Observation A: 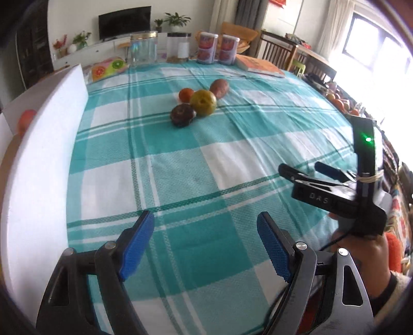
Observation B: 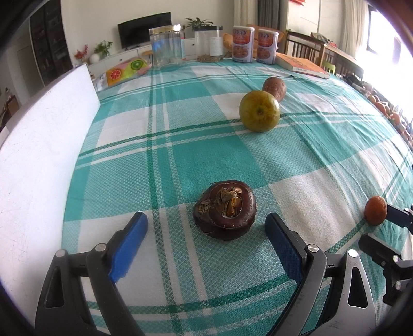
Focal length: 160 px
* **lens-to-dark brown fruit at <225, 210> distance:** 10cm
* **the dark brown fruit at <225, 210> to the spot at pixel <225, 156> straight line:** 7cm
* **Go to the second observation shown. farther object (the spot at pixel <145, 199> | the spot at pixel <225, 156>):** the spot at pixel <225, 156>
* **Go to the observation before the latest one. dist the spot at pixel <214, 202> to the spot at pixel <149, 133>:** 15cm
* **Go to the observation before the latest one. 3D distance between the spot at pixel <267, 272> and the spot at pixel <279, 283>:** 2cm
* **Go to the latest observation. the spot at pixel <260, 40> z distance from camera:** 35cm
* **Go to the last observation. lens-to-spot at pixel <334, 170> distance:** 14cm
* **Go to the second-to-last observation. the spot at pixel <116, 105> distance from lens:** 28cm
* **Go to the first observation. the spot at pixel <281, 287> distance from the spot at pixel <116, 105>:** 41cm
